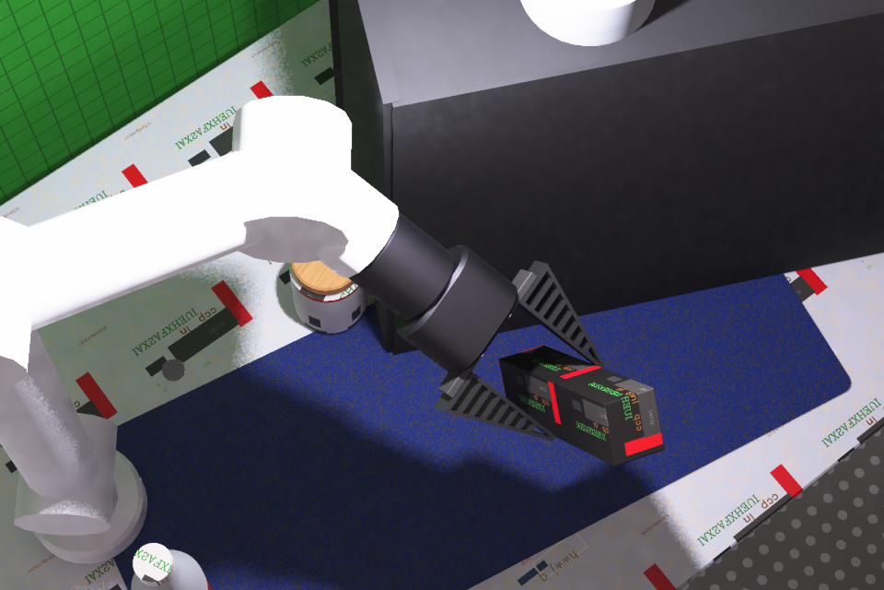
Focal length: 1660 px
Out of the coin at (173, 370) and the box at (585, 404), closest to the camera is the box.
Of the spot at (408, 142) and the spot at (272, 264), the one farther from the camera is the spot at (272, 264).
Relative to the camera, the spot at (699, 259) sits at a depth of one hundred fifty-three centimetres.
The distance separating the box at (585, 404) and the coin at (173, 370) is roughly fifty-five centimetres.
